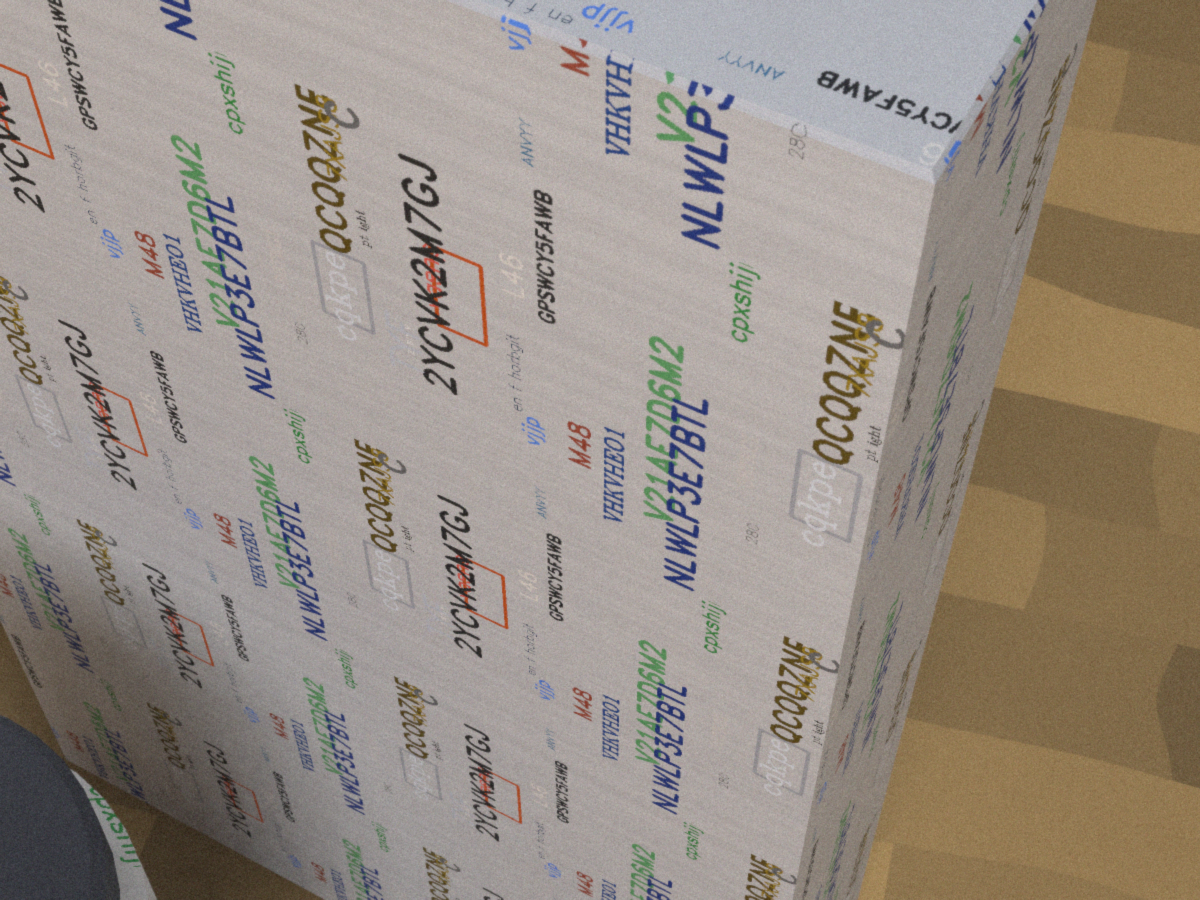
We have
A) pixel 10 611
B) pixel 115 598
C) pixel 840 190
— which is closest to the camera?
pixel 840 190

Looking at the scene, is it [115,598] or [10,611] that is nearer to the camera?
[115,598]

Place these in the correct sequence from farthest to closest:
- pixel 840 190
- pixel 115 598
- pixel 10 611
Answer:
pixel 10 611, pixel 115 598, pixel 840 190

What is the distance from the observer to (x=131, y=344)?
28.6 centimetres

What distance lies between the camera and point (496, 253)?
0.734 feet

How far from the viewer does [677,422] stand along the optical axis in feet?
0.76

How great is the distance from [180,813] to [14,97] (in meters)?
0.23

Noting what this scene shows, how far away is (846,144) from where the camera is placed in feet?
0.60

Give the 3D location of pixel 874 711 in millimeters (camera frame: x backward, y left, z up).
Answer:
(-311, -44, -42)

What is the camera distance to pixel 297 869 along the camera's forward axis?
1.418 ft

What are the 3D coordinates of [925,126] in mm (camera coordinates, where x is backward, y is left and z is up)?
(-184, -31, 31)

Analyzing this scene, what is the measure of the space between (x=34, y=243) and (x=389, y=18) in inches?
3.82

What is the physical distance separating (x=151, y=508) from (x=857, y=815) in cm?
13.8

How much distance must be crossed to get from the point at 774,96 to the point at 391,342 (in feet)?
0.26

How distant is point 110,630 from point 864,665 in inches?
6.65

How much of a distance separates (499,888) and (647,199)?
20.8 cm

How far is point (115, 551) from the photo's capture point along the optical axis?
34.8 cm

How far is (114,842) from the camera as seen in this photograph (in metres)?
0.32

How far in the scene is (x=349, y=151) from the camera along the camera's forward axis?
22.4 cm

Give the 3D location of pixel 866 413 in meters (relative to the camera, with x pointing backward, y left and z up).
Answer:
(-0.211, -0.029, 0.004)

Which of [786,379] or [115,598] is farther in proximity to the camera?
[115,598]

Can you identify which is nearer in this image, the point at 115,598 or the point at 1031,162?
the point at 1031,162

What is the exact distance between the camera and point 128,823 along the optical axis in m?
0.45
